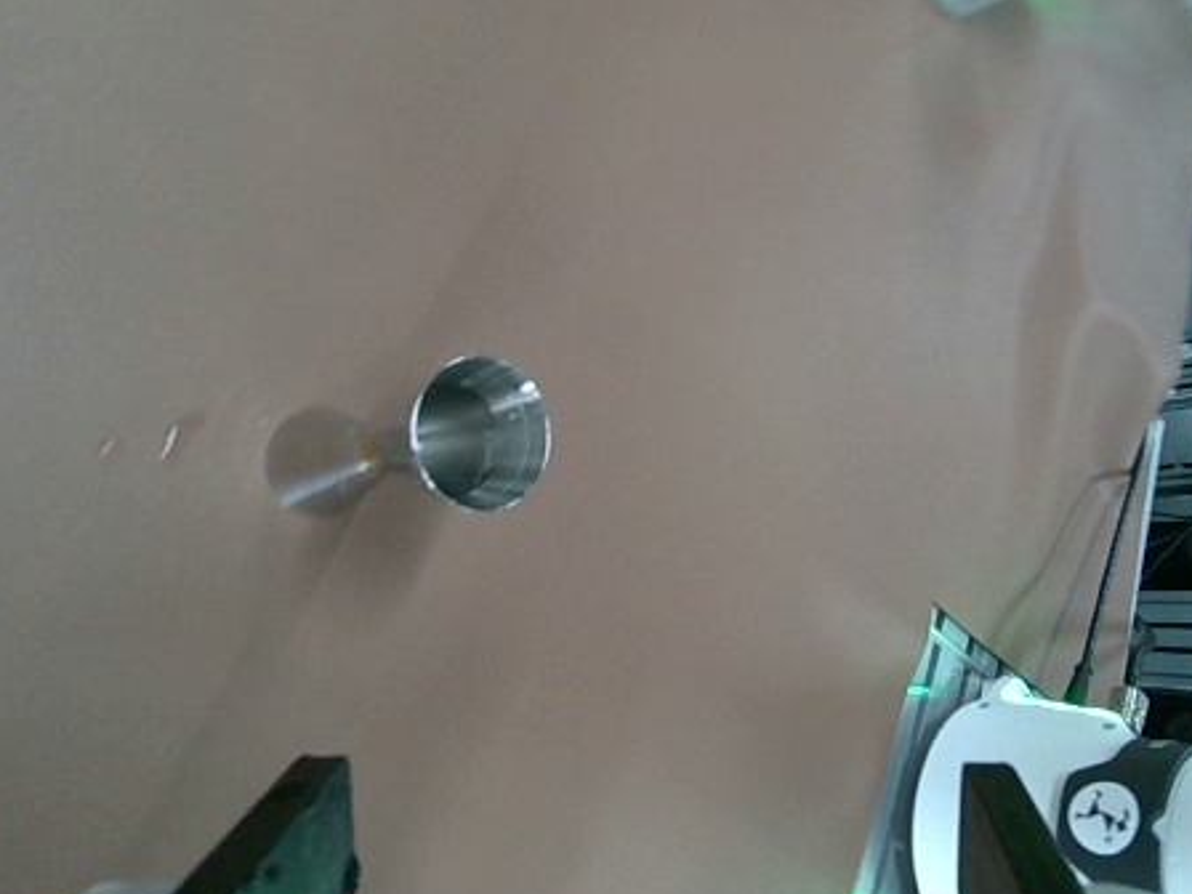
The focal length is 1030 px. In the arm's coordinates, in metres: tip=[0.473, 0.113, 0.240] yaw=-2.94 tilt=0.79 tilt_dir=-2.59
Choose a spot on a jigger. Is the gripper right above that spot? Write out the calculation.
Jigger: at (477, 437)
Where the gripper would land: (180, 670)
Gap right in the image ≈ 0.056 m
Gap up in the image ≈ 0.073 m
Image right, in the arm's axes = (cos(yaw), sin(yaw)) = (cos(-2.94), sin(-2.94)) = (-0.980, -0.200)
Image up, in the arm's axes = (-sin(yaw), cos(yaw)) = (0.200, -0.980)
Move = gap right × image right + gap up × image up = 0.056 × (-0.980, -0.200) + 0.073 × (0.200, -0.980) = (-0.040, -0.083) m
New position = tip + move = (0.473, 0.113) + (-0.040, -0.083) = (0.433, 0.030) m
Length of the move = √((-0.040)² + (-0.083)²) = 0.092 m
Lined up (within 0.02 m)? 0.092 ≥ 0.02, so no
